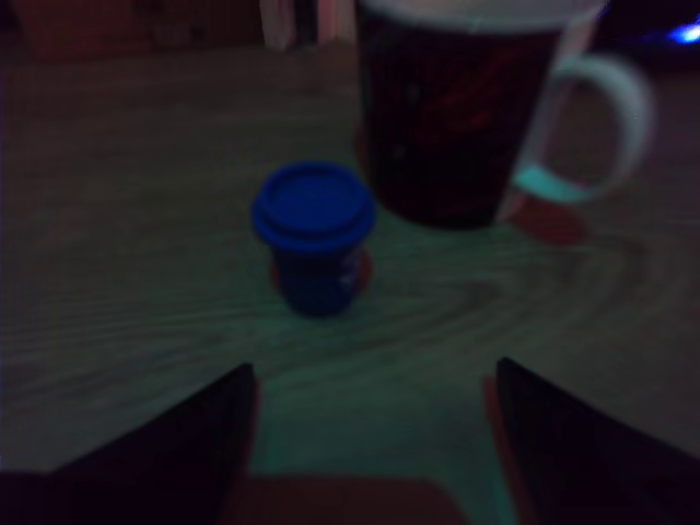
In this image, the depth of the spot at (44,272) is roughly 18.0 centimetres.
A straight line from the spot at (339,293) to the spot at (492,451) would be 6.3 centimetres long.
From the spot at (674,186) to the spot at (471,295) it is 11.6 centimetres.
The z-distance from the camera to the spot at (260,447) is 13.3 centimetres.
